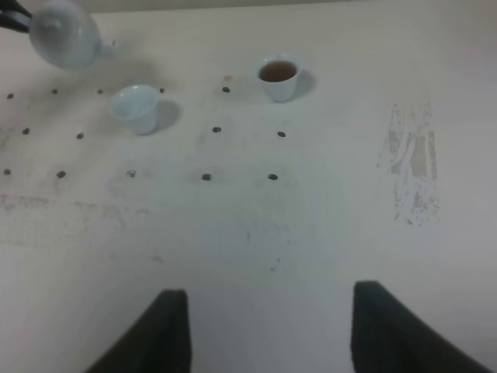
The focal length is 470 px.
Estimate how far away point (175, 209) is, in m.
0.48
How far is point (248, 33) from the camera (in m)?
0.67
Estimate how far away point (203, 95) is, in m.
0.59
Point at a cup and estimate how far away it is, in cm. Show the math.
Pixel: (278, 71)
Edge pixels: (269, 97), (285, 53)
Span in the image = sqrt((285 - 269)**2 + (97 - 53)**2) = 47 px
Actual span ~ 5.3 cm
Depth = focal length * actual span / span in the image = 470 * 5.3 / 47 = 53.0 cm
